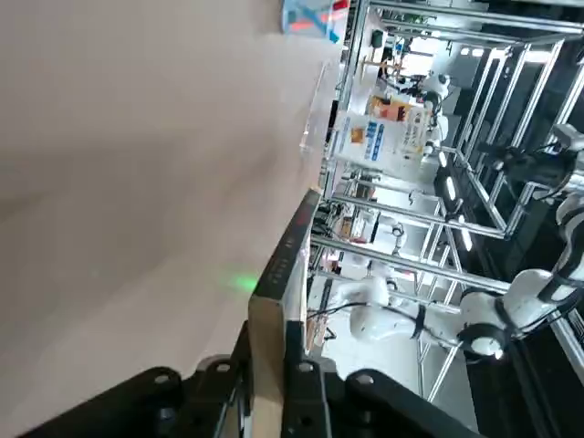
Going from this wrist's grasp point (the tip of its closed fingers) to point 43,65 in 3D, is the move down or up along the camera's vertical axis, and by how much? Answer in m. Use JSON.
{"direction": "up", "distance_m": 0.170}

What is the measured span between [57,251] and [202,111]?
0.278 meters

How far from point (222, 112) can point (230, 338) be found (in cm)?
59.5

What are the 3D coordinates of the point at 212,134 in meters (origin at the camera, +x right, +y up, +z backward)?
(-0.127, 0.139, -0.551)

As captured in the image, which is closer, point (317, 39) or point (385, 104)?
point (317, 39)

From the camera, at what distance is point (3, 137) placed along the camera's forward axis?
9.76 inches

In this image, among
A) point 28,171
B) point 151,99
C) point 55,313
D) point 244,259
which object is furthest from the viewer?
point 244,259

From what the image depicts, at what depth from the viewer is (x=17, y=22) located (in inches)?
9.45

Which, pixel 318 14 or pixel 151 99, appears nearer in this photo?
pixel 151 99

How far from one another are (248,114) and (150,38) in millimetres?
318

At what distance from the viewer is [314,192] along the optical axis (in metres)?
0.274

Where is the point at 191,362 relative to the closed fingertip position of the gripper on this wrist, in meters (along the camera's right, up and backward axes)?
(-0.193, -0.221, -0.535)

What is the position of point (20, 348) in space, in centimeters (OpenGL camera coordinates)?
(-23.6, -10.7, -30.3)

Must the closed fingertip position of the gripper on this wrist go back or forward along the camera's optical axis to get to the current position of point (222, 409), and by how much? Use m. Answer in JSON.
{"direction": "back", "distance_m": 0.070}

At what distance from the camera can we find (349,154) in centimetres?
120.3

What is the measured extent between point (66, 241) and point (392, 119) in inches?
44.69

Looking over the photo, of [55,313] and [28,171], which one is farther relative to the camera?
[55,313]

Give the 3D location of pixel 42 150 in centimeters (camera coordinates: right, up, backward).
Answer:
(-20.0, 5.9, -27.9)

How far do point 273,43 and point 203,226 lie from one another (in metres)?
0.399

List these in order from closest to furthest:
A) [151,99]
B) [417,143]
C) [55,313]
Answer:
[55,313] < [151,99] < [417,143]

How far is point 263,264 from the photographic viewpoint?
1069 mm

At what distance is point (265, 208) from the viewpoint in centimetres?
94.7

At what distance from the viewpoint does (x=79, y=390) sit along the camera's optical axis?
1.279ft

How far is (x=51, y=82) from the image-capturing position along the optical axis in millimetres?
273

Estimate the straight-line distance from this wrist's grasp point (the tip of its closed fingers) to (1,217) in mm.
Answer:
239

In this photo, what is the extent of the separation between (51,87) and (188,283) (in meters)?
0.385

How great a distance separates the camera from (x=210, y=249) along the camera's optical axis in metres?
0.655
